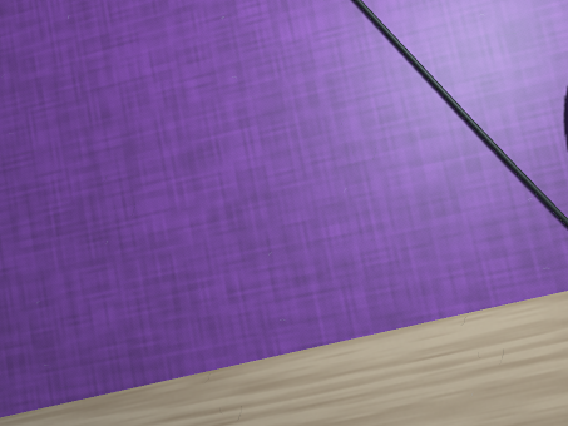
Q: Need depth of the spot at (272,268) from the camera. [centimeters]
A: 41.7
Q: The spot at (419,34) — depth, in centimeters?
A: 42.0
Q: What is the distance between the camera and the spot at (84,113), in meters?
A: 0.445
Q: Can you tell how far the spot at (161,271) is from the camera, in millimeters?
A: 427
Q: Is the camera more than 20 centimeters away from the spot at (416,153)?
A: yes
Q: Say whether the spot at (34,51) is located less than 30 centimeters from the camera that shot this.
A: no
